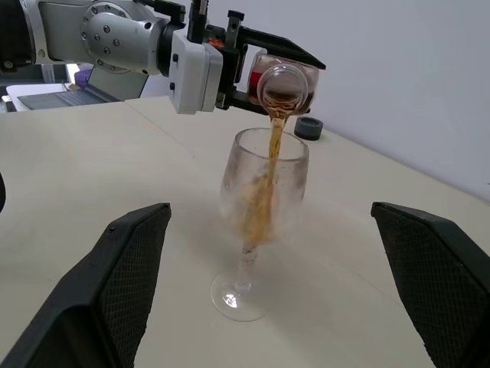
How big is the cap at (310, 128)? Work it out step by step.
True size ≈ 5.8 cm
Edges: (296, 125), (321, 131)
Size in pixels = √((321 − 296)² + (131 − 125)²) = 26 px
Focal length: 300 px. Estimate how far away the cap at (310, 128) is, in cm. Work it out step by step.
Depth = focal length × true size ÷ size in pixels = 300 × 5.8 ÷ 26 = 66.9 cm
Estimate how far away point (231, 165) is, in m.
0.235
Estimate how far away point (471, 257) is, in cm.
6.5
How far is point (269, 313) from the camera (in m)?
0.293
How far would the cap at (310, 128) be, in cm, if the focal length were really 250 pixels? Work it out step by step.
Depth = focal length × true size ÷ size in pixels = 250 × 5.8 ÷ 26 = 55.8 cm
